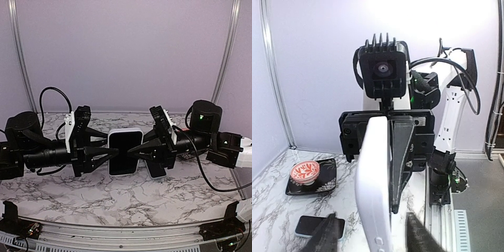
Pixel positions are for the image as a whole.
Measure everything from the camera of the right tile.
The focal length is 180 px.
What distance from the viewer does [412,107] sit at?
27.9 centimetres

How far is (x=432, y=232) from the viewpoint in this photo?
68mm

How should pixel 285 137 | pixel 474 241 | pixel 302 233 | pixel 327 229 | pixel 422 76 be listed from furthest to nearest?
pixel 285 137, pixel 302 233, pixel 474 241, pixel 422 76, pixel 327 229

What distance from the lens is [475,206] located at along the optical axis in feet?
1.512

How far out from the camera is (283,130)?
34.56 inches

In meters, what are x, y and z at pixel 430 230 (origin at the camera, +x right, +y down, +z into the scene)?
(0.025, 0.048, 0.070)

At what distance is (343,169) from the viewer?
0.690 meters

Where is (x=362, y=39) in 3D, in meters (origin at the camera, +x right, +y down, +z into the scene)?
(-0.058, -0.338, 0.636)

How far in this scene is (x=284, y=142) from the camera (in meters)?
0.882

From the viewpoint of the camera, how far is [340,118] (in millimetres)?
192

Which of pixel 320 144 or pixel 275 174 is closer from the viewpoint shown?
pixel 275 174

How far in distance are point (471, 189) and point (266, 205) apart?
0.728m

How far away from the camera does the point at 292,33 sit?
0.680m

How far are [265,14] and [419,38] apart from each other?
750 millimetres

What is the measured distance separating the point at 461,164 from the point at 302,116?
2.566 ft

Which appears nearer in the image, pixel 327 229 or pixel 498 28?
pixel 327 229

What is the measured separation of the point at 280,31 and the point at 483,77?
916 mm
